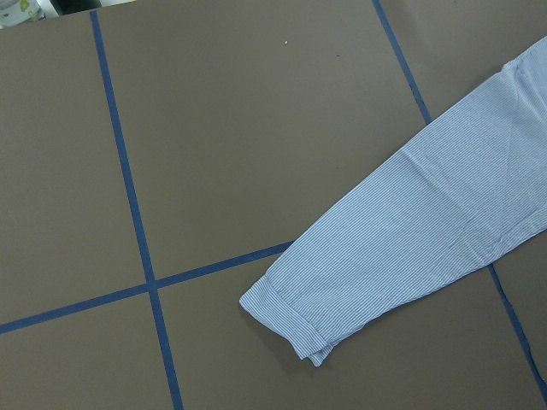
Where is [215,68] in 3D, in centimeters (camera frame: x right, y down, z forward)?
(-7.9, -18.9, 54.2)

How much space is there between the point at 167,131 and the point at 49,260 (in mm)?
207

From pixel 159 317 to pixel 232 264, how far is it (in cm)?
10.1

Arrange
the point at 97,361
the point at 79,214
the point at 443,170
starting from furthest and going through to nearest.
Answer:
the point at 443,170
the point at 79,214
the point at 97,361

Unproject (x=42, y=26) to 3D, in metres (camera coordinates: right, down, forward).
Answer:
(-0.318, -0.249, 0.543)

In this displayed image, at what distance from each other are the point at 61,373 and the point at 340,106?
18.29 inches

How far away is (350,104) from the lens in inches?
21.22

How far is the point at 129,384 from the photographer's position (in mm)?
433

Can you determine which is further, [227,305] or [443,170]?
[443,170]

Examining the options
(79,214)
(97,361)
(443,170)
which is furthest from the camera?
(443,170)

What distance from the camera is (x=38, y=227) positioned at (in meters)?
0.472

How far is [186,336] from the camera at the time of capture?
45.0 cm

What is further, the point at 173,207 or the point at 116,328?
the point at 173,207

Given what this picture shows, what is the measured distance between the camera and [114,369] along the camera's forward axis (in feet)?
1.432

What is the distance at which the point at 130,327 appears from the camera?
44.9 cm

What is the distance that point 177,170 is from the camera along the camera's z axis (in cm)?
50.0

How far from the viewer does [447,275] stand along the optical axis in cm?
48.4

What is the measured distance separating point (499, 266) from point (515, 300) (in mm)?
43

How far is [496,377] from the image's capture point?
0.457 metres

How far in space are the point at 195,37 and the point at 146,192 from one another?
9.14 inches

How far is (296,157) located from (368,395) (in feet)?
0.964

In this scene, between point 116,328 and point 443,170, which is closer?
point 116,328

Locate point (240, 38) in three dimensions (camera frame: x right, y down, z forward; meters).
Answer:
(-0.047, -0.237, 0.556)
